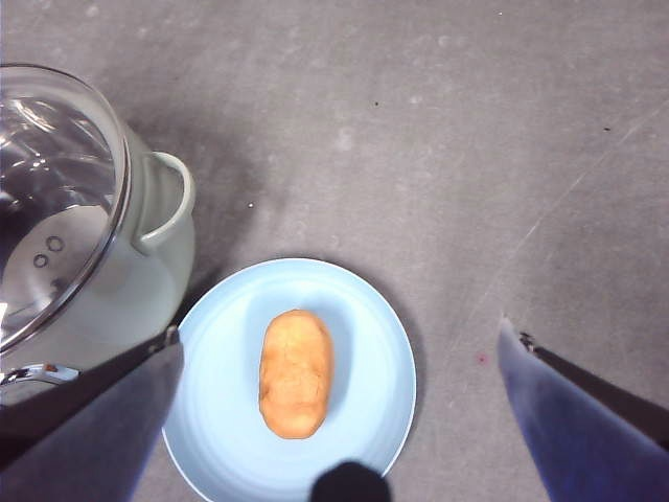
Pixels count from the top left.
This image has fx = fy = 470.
To point right at the lid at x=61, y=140, I need to shift twenty-four centimetres left and one centimetre up.
In the gripper's frame, the plate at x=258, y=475 sits relative to its pointing line, up or down, at twenty-two centimetres down.
Measured sideways from the fingers, the position of the plate is six centimetres left.
Relative to the jaws and in their own frame, the potato is three centimetres left, thirteen centimetres down and seventeen centimetres forward.
